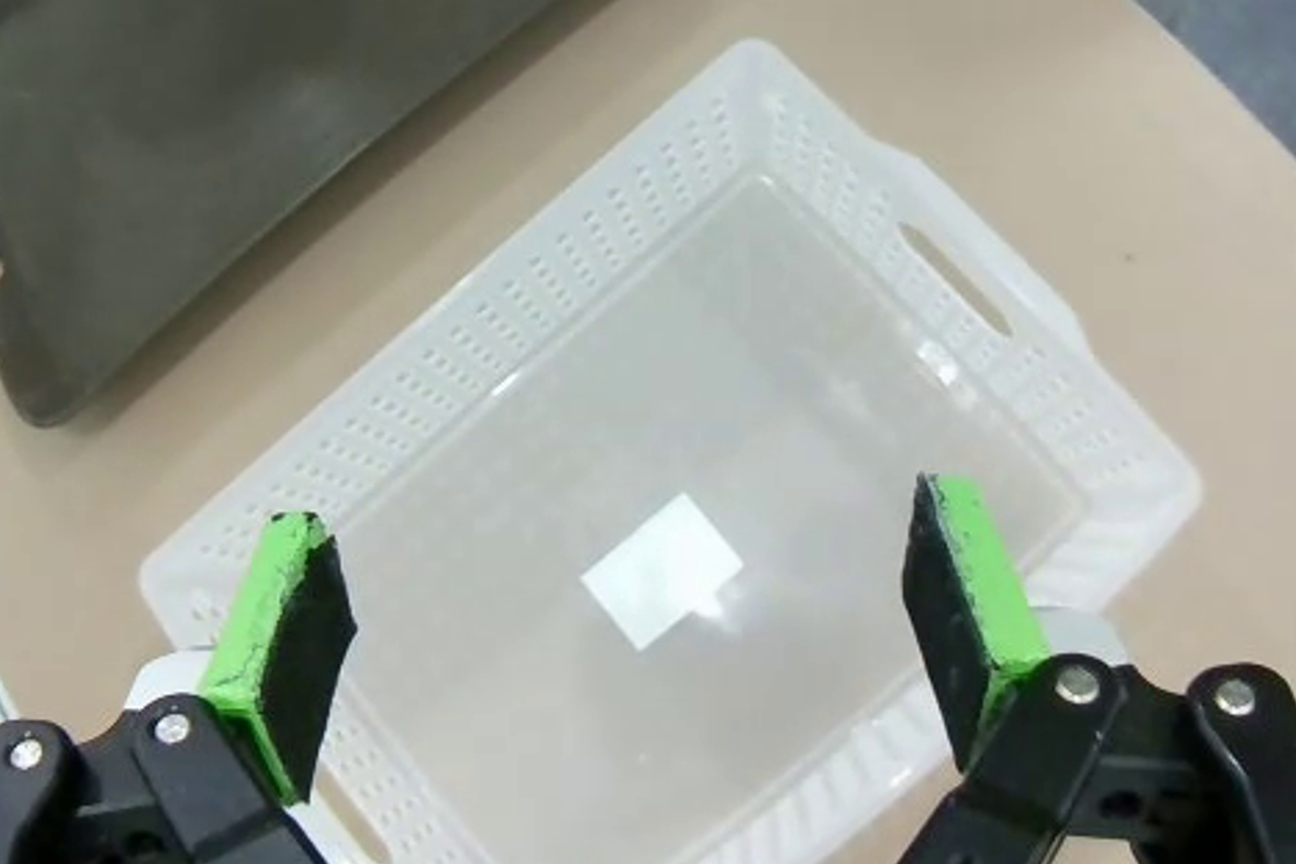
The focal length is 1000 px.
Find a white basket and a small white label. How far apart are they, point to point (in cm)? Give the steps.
White basket: pixel (801, 355), depth ≈ 37.7 cm
Small white label: pixel (666, 577), depth ≈ 36.3 cm
Gap across the image ≈ 9.7 cm
Depth gap = 37.7 - 36.3 = 1.4 cm
Total distance = sqrt(gap across the image^2 + depth gap^2) = sqrt(9.7^2 + 1.4^2) = 9.8 cm
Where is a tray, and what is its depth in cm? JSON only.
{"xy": [173, 56], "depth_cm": 46.3}
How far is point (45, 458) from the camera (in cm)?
42.0
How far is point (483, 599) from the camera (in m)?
0.371
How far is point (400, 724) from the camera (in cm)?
36.3
